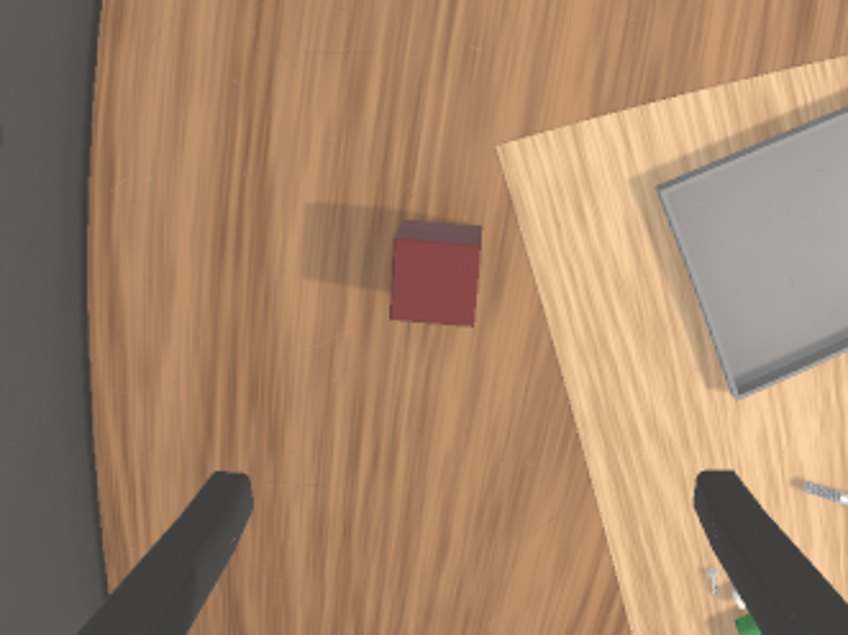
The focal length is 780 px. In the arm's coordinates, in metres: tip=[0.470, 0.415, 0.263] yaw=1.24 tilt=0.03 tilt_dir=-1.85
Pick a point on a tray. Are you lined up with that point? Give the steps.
Tray: pixel (813, 241)
Going straight down, the gripper lands at: (485, 207)
Error right in the image ~ 0.191 m
Error up in the image ~ -0.016 m
Image right, in the arm's axes = (cos(yaw), sin(yaw)) = (cos(1.24), sin(1.24)) = (0.325, 0.946)
Image up, in the arm's axes = (-sin(yaw), cos(yaw)) = (-0.946, 0.325)
Move = error right * image right + error up * image up = 0.191 * (0.325, 0.946) + (-0.016) * (-0.946, 0.325) = (0.077, 0.175) m
Target = tip + move = (0.470, 0.415) + (0.077, 0.175) = (0.547, 0.590) m
Distance to move = sqrt(0.077**2 + 0.175**2) = 0.191 m
Lined up (within 0.02 m)? 0.191 >= 0.02, so no
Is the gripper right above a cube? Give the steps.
Cube: pixel (436, 272)
Going straight down, the gripper lands at: (485, 207)
Error right in the image ~ -0.024 m
Error up in the image ~ -0.024 m
Image right, in the arm's axes = (cos(yaw), sin(yaw)) = (cos(1.24), sin(1.24)) = (0.325, 0.946)
Image up, in the arm's axes = (-sin(yaw), cos(yaw)) = (-0.946, 0.325)
Move = error right * image right + error up * image up = -0.024 * (0.325, 0.946) + (-0.024) * (-0.946, 0.325) = (0.015, -0.031) m
Target = tip + move = (0.470, 0.415) + (0.015, -0.031) = (0.485, 0.384) m
Distance to move = sqrt(0.015**2 + (-0.031)**2) = 0.034 m
Lined up (within 0.02 m)? 0.034 >= 0.02, so no
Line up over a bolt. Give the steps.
Bolt: pixel (839, 498)
Going straight down, the gripper lands at: (485, 207)
Error right in the image ~ 0.236 m
Error up in the image ~ -0.188 m
Image right, in the arm's axes = (cos(yaw), sin(yaw)) = (cos(1.24), sin(1.24)) = (0.325, 0.946)
Image up, in the arm's axes = (-sin(yaw), cos(yaw)) = (-0.946, 0.325)
Move = error right * image right + error up * image up = 0.236 * (0.325, 0.946) + (-0.188) * (-0.946, 0.325) = (0.255, 0.162) m
Target = tip + move = (0.470, 0.415) + (0.255, 0.162) = (0.725, 0.577) m
Distance to move = sqrt(0.255**2 + 0.162**2) = 0.302 m
Lined up before the move (within 0.02 m)? 0.302 >= 0.02, so no
